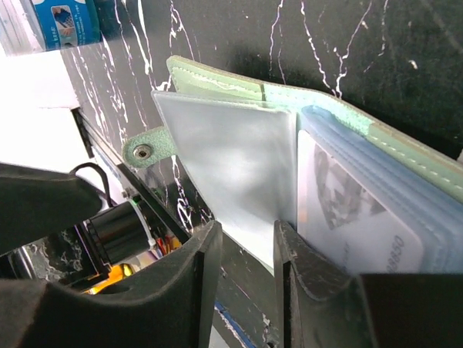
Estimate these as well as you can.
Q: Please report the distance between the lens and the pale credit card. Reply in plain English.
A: Its depth is about 8.7 cm.
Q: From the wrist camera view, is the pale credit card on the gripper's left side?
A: No
